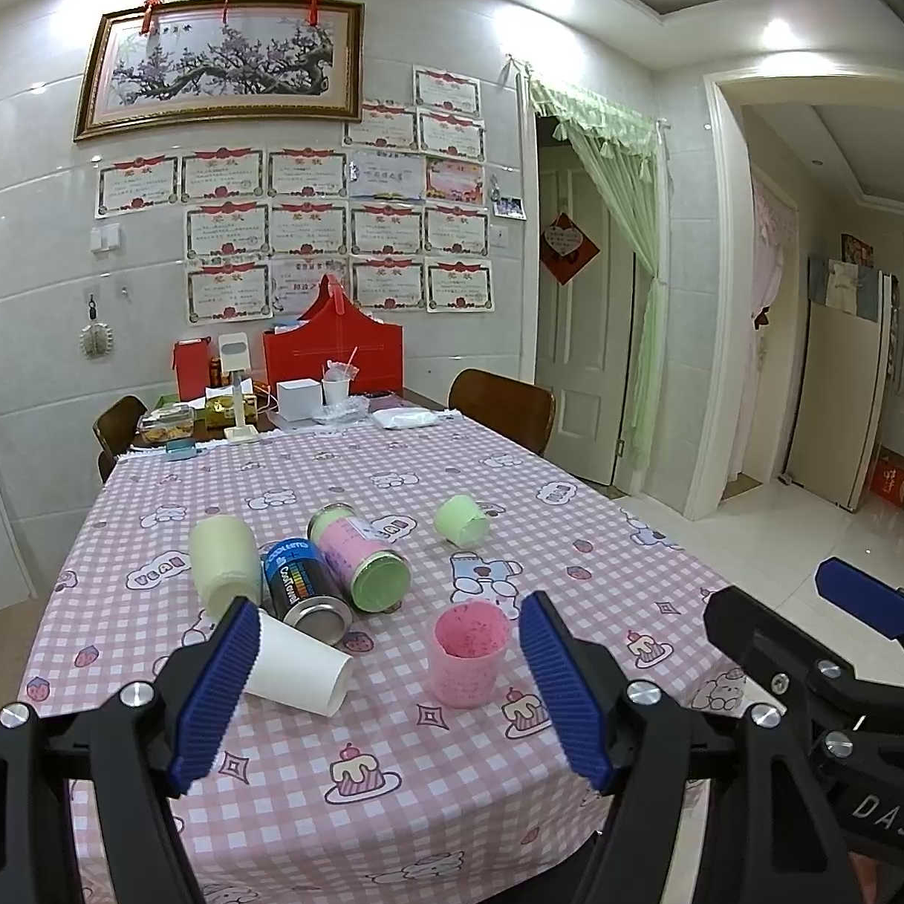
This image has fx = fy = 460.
1. To get the dark can at (301, 589) sliding toward the small green cup at (462, 520), which side of it do I hit, left or right, camera view? Answer in JSON.
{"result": "left"}
2. Would the left-right distance between the small green cup at (462, 520) and the white paper cup at (301, 667) start shrinking if the small green cup at (462, 520) rolled toward the right of the picture? Answer in JSON.
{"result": "no"}
3. Compared with the pink-and-green can at (360, 555), which side edge of the frame is the pale cup at (223, 559) closer to, left or right? Answer in JSON.
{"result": "left"}
4. If this image had been mistakenly mirrored left-to-right, on which side of the pale cup at (223, 559) would the pink-and-green can at (360, 555) appear, right or left? Answer in JSON.
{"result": "left"}
